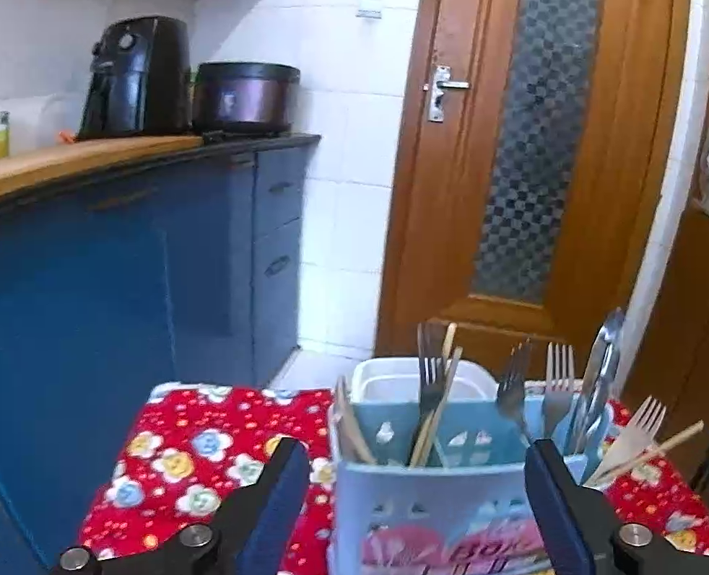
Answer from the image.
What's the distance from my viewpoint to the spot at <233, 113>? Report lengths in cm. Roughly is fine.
It's 112 cm away.
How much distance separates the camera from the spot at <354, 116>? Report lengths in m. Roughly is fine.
Somewhere near 1.37 m.
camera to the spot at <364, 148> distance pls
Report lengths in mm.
1396 mm, roughly.
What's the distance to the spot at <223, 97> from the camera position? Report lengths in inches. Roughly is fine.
The spot at <223, 97> sits about 43 in away.
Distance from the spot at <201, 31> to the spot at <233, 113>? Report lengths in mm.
About 564 mm, straight-line.
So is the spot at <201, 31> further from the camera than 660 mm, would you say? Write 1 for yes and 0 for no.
1
